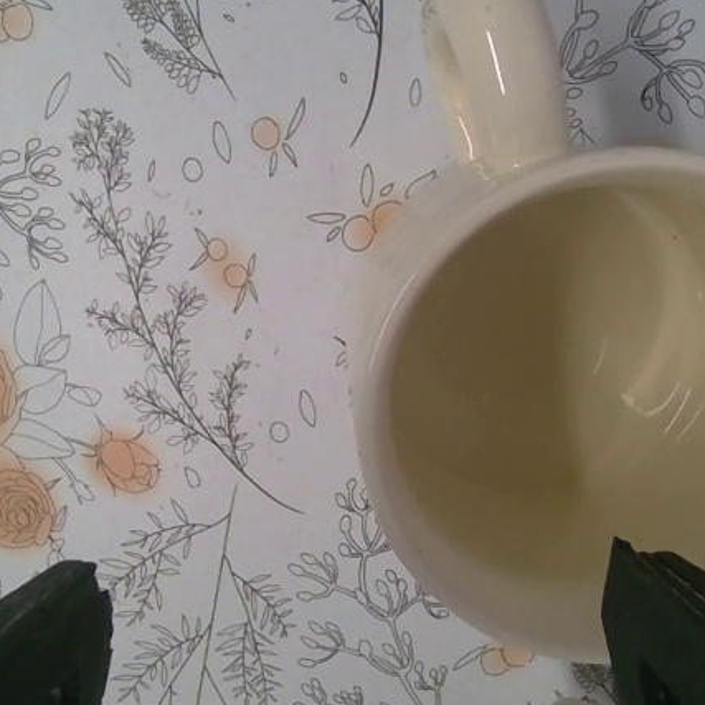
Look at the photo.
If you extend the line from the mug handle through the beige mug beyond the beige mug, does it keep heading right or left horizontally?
Right.
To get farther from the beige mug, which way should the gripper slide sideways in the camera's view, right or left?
Left.
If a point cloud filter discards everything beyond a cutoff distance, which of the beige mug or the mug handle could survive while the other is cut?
The mug handle.
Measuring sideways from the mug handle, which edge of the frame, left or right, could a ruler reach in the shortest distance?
Right.
